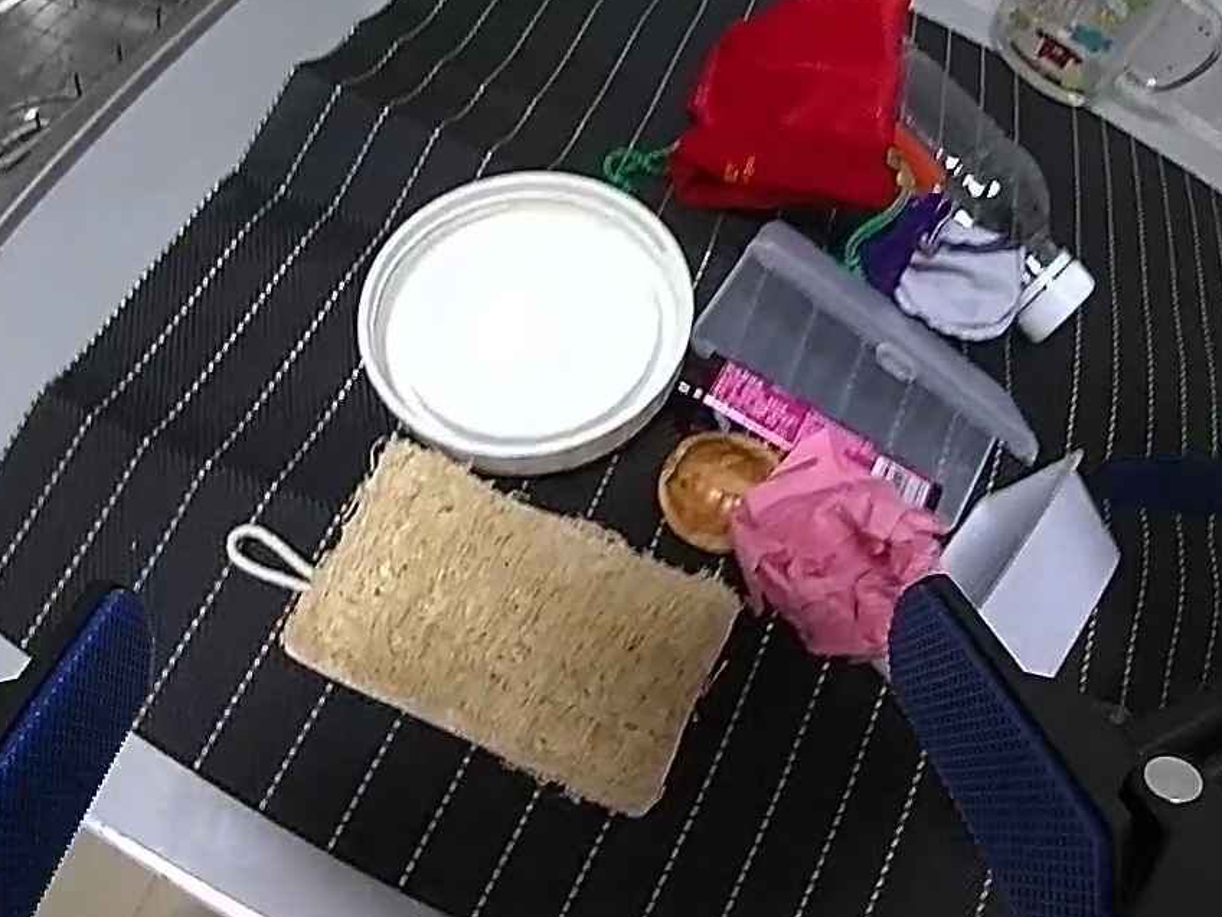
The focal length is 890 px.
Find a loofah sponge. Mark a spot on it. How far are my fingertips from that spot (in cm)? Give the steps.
Where the fingertips would meet: at (521, 575), depth ≈ 13.1 cm
Loofah sponge: at (513, 638), depth ≈ 20.4 cm
Ahead = object depth - fingertip depth = 20.4 - 13.1 = 7.3 cm
Right of the fingertips ≈ -0.2 cm
Down from the fingertips ≈ 3.5 cm
Straight-line distance = sqrt(ahead^2 + right^2 + down^2) = sqrt(7.3^2 + (-0.2)^2 + 3.5^2) = 8.1 cm
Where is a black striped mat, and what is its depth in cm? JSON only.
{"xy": [456, 61], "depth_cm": 33.5}
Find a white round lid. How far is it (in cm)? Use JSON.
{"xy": [528, 320], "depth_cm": 25.8}
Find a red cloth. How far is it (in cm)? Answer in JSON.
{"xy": [801, 90], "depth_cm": 28.7}
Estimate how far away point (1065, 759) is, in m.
0.068
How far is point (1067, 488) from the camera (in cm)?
21.5
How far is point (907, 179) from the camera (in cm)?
26.1
